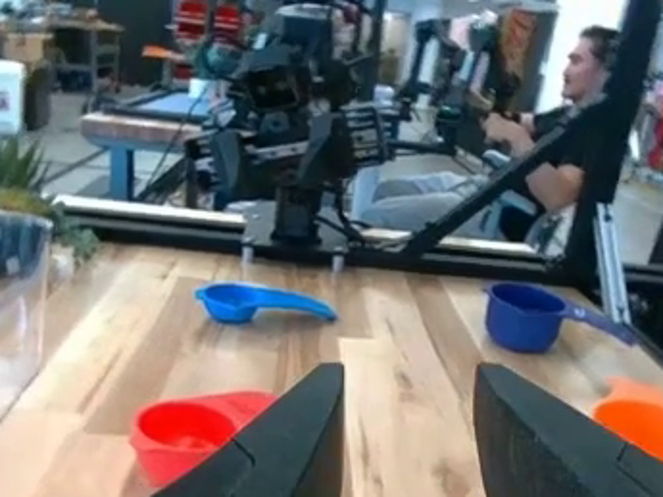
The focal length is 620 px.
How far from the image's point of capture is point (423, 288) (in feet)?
2.347

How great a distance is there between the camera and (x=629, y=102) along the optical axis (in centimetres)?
73.5

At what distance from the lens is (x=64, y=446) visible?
14.90 inches

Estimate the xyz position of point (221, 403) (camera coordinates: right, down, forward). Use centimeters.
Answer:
(-6.9, 9.9, 39.2)

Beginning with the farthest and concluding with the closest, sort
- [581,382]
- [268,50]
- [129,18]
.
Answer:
[129,18] → [268,50] → [581,382]

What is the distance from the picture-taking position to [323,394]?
89 mm

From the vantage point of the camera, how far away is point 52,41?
174.67 inches

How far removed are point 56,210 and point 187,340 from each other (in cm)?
21.7

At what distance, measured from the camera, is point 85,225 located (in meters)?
0.752

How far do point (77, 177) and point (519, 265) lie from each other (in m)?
3.013

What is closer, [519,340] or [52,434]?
[52,434]

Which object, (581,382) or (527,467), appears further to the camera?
(581,382)

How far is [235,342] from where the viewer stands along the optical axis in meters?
0.535

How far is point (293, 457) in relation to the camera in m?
0.069

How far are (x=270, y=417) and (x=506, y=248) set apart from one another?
808mm

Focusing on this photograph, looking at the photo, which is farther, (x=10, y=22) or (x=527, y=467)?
(x=10, y=22)

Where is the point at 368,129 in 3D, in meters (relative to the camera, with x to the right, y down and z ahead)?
(0.034, -0.107, 0.568)

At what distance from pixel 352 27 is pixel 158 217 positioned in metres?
0.338

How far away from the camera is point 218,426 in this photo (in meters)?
0.380

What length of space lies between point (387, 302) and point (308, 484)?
601 millimetres

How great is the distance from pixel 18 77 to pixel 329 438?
480.9 centimetres

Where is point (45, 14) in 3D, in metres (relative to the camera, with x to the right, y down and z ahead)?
(-1.942, -1.588, 4.405)

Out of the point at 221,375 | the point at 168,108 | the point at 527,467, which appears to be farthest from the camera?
the point at 168,108
